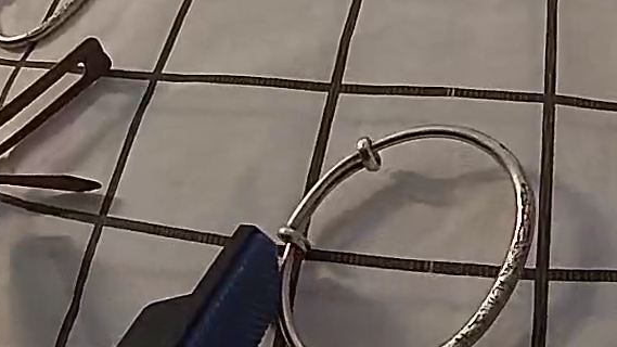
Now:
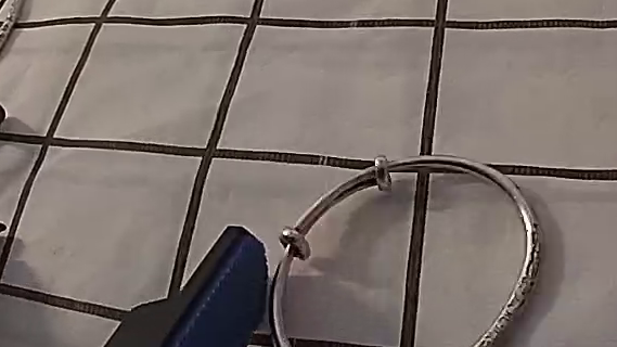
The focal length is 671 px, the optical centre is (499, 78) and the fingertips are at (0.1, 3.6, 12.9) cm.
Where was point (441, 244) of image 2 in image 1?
[568, 170]
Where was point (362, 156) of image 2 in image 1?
[490, 88]
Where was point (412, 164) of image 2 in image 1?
[539, 96]
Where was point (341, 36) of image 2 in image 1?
out of view
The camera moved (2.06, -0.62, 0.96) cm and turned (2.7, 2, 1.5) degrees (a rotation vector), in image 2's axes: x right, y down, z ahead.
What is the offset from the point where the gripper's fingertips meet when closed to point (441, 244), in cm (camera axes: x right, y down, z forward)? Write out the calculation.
In image 1: (568, 170)
Lens distortion: small
Without the rotation = (568, 170) rotated by (-2.7, -2, -1.5) degrees = (548, 201)
Shift in x = 548 − 441 = 107 px
Pixels from centre = 548 − 499 = 49 px
Depth = (focal length × move right − pixels from centre × move ahead) ÷ shift = (671 × 2.06 − 49 × 0.96) ÷ 107 = (1382.26 − 47.04) ÷ 107 = 1335.22 ÷ 107 = 12.5 cm
Right of the camera = (x − centre x) × depth ÷ focal length = (441 − 499) × 12.5 ÷ 671 = -1.1 cm
Down from the camera = (y − centre y) × depth ÷ focal length = (244 − 78) × 12.5 ÷ 671 = 3.1 cm
Offset = (right, down, depth) − fingertips = (-1.1, 3.1, 12.5) − (0.1, 3.6, 12.9) = (-1.2, -0.5, -0.4) cm
Between the fingers? yes
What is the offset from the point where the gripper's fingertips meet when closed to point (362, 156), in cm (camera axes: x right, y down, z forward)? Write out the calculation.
In image 1: (490, 88)
Lens distortion: small
Without the rotation = (490, 88) rotated by (-2.7, -2, -1.5) degrees = (467, 120)
Shift in x = 467 − 362 = 105 px
Pixels from centre = 467 − 499 = -32 px
Depth = (focal length × move right − pixels from centre × move ahead) ÷ shift = (671 × 2.06 − (-32) × 0.96) ÷ 105 = (1382.26 − (-30.72)) ÷ 105 = 1412.98 ÷ 105 = 13.5 cm
Right of the camera = (x − centre x) × depth ÷ focal length = (362 − 499) × 13.5 ÷ 671 = -2.8 cm
Down from the camera = (y − centre y) × depth ÷ focal length = (156 − 78) × 13.5 ÷ 671 = 1.6 cm
Offset = (right, down, depth) − fingertips = (-2.8, 1.6, 13.5) − (0.1, 3.6, 12.9) = (-2.9, -2.0, 0.6) cm
Between the fingers? no
